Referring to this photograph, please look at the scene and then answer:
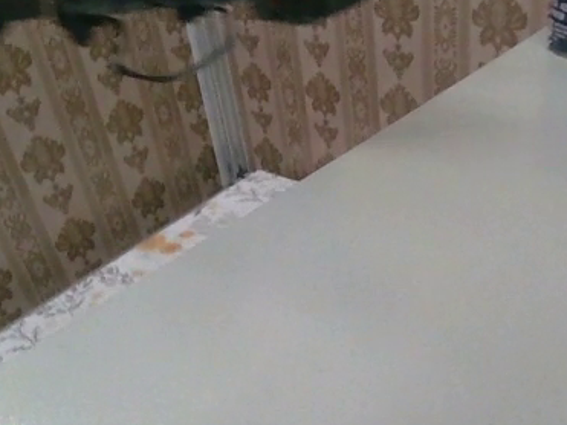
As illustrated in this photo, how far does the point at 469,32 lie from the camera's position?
716 millimetres

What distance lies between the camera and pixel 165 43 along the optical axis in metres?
0.977

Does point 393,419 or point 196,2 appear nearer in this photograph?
point 393,419

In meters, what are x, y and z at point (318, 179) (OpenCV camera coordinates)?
(0.018, -0.016, 0.299)

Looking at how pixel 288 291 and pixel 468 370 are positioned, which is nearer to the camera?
pixel 468 370

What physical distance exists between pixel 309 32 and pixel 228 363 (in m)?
0.758

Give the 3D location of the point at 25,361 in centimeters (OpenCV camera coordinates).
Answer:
(-9.1, 5.3, 21.6)

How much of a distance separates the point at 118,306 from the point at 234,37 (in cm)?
83.0

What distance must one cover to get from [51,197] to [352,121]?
460 mm

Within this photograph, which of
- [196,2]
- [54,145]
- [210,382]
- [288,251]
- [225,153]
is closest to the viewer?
[210,382]

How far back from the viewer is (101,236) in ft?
3.216

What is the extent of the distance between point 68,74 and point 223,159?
0.333 meters

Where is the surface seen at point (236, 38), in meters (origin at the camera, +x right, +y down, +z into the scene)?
(-0.076, -0.285, 0.999)

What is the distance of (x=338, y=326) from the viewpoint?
0.676 ft

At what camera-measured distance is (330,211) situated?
10.66 inches

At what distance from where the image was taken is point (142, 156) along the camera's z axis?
1000mm

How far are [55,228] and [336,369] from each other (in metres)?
0.811

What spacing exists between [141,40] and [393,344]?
848mm

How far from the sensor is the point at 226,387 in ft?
0.625

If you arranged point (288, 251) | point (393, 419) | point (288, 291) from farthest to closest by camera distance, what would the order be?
1. point (288, 251)
2. point (288, 291)
3. point (393, 419)

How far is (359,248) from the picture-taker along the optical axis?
0.244m

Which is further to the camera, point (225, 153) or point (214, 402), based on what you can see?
point (225, 153)

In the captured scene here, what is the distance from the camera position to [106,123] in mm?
934
